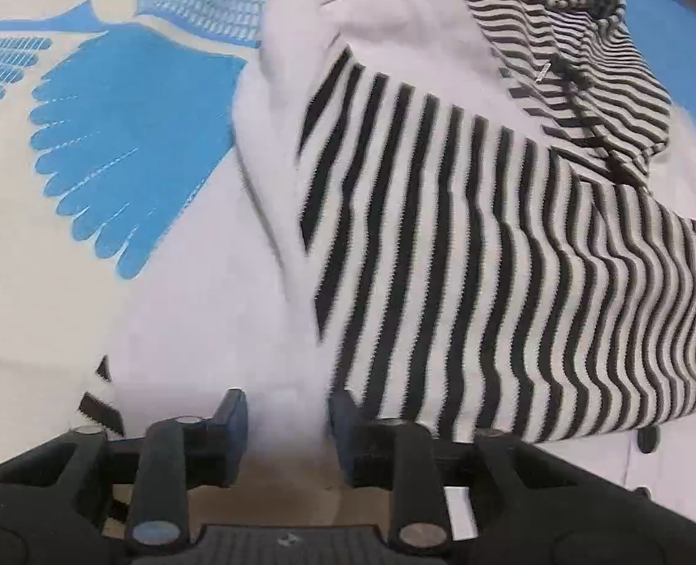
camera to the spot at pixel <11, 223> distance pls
approximately 16.2 cm

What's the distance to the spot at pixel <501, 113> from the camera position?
approximately 25.7 cm

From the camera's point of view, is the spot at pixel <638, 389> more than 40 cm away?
no

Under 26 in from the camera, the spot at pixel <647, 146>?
yes

